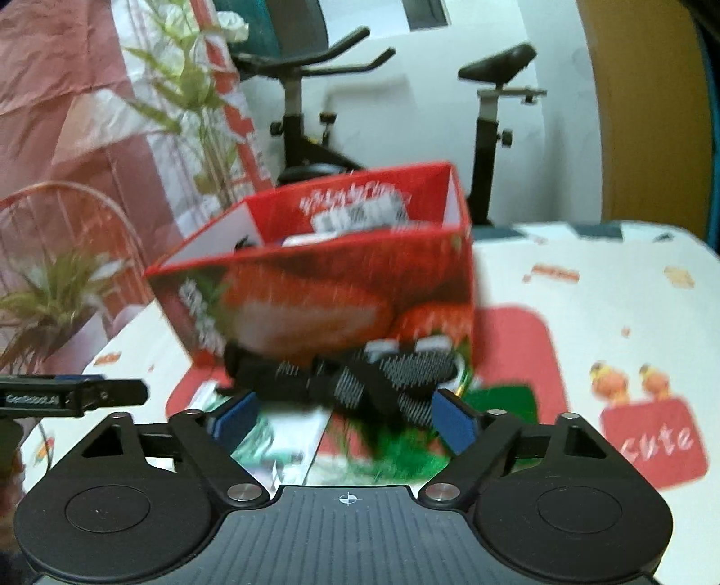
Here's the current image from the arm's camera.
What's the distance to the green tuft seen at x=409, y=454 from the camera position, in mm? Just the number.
209
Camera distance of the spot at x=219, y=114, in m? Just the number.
0.691
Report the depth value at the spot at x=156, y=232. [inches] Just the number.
22.3
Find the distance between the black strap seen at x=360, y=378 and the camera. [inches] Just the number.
8.8
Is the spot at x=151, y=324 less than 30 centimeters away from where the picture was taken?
No.
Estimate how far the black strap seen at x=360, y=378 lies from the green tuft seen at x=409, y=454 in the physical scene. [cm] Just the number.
6.2
